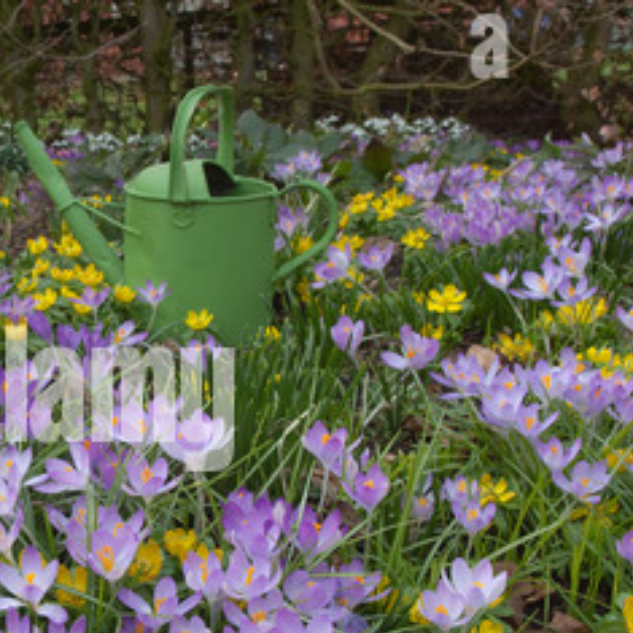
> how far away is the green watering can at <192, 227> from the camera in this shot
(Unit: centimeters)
The depth is 178.7 cm.
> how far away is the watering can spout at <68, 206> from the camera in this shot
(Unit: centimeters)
The depth is 190.7 cm.
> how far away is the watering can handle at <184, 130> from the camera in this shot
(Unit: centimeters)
The depth is 168.7 cm.
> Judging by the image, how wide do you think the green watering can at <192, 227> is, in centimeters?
About 35.7 cm, judging by the image.
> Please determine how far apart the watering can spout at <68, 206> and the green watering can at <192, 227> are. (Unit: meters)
Somewhere around 0.190 m.
